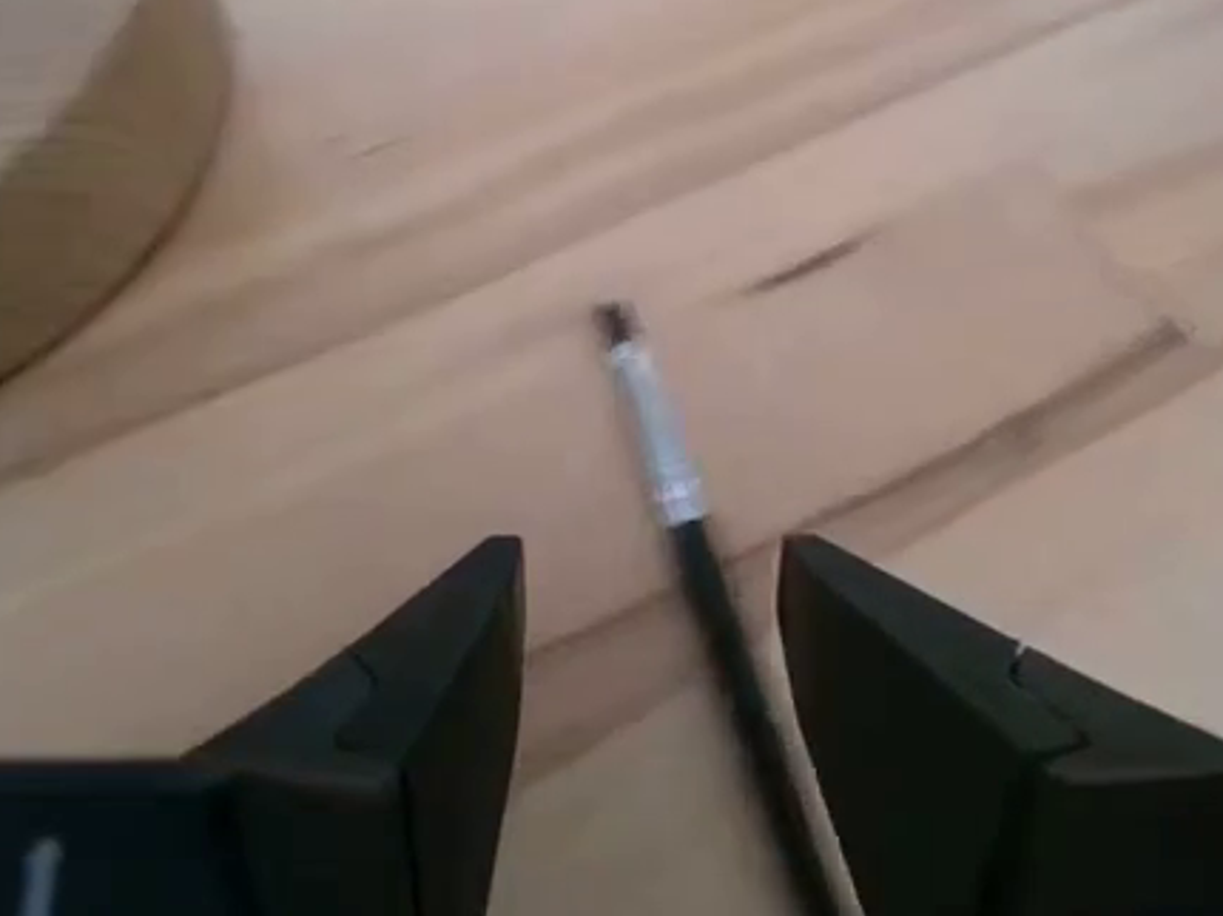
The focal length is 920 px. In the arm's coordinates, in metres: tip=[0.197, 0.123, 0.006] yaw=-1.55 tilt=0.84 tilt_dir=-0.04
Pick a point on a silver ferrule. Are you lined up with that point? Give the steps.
Silver ferrule: pixel (675, 485)
Where the gripper would land, going straight down: (637, 630)
Error right in the picture ≈ 0.006 m
Error up in the picture ≈ 0.021 m
Picture right, in the arm's axes = (cos(yaw), sin(yaw)) = (cos(-1.55), sin(-1.55)) = (0.021, -1.000)
Picture up, in the arm's axes = (-sin(yaw), cos(yaw)) = (1.000, 0.021)
Move = error right × picture right + error up × picture up = 0.006 × (0.021, -1.000) + 0.021 × (1.000, 0.021) = (0.021, -0.006) m
New position = tip + move = (0.197, 0.123) + (0.021, -0.006) = (0.218, 0.117) m
Distance to move = √(0.021² + (-0.006)²) = 0.022 m
Lined up (within 0.02 m)? 0.022 ≥ 0.02, so no
